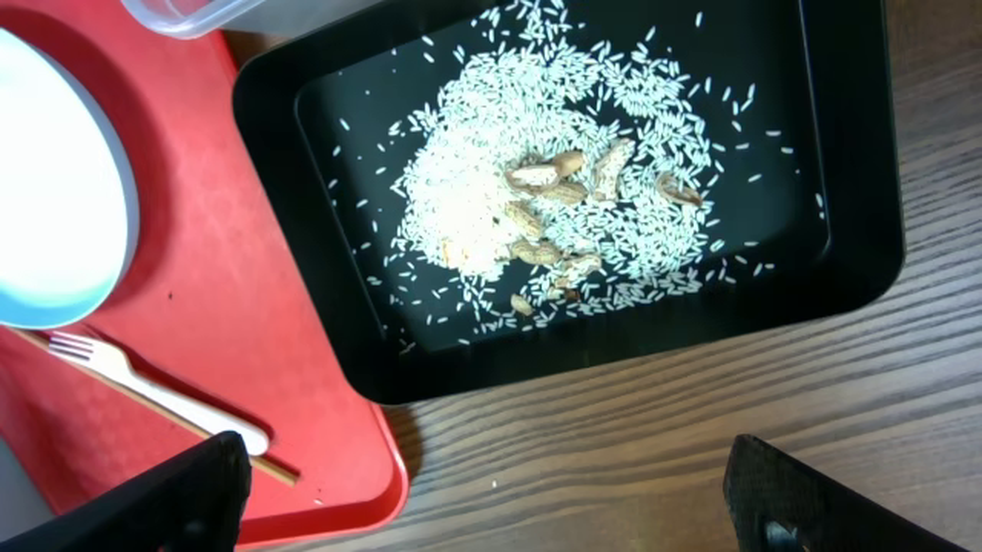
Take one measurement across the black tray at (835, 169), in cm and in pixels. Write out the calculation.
Real size: about 27.1 cm
Opposite edges: (281, 225), (891, 103)
Apparent size = sqrt((891 - 281)^2 + (225 - 103)^2) = 622 px
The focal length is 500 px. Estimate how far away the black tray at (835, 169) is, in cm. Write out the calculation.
Depth = focal length * real size / apparent size = 500 * 27.1 / 622 = 21.8 cm
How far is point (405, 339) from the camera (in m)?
0.300
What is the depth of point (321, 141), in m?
0.269
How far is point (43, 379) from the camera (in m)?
0.356
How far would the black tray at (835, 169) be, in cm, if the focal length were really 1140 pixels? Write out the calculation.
Depth = focal length * real size / apparent size = 1140 * 27.1 / 622 = 49.7 cm
